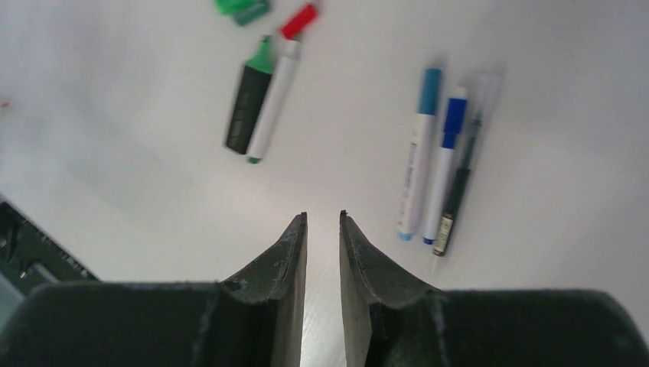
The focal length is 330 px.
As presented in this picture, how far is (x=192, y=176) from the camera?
0.322 m

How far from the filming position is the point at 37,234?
441 millimetres

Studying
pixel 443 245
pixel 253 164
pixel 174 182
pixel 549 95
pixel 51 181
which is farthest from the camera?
pixel 51 181

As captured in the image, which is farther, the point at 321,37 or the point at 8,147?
the point at 8,147

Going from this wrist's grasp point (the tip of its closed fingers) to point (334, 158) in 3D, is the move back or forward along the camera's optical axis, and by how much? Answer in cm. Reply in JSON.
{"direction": "forward", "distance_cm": 11.4}

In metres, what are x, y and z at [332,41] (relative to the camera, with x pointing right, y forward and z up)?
(0.004, 0.248, 0.107)

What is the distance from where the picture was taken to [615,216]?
0.658ft

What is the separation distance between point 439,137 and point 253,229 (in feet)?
0.596

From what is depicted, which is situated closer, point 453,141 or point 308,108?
point 453,141

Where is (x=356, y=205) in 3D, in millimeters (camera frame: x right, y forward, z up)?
(23, 263, -17)

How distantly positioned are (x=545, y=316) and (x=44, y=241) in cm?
57.6

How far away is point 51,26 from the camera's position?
1.185 ft

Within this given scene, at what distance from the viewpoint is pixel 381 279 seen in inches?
3.13

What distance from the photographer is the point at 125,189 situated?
0.362 m

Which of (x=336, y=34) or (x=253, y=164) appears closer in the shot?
(x=336, y=34)

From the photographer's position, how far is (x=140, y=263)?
0.374 m

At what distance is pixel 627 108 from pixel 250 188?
0.890 ft

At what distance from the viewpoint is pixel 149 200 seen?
1.150 ft

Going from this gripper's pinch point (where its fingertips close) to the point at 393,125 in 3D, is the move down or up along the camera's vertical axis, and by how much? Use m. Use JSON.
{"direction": "up", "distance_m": 0.060}

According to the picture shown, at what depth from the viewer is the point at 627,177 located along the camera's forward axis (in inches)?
7.67

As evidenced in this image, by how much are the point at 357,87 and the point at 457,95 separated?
72 mm

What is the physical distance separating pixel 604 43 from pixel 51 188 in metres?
0.564

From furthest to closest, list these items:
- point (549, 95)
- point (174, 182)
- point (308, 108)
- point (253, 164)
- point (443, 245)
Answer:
point (174, 182)
point (253, 164)
point (308, 108)
point (443, 245)
point (549, 95)

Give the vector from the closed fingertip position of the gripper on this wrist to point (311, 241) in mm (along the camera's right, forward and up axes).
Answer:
(-12, 135, -33)

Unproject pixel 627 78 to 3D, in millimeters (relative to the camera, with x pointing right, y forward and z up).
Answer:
(173, 187, 60)

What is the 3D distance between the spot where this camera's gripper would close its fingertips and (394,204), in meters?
0.115

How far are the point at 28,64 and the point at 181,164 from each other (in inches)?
9.87
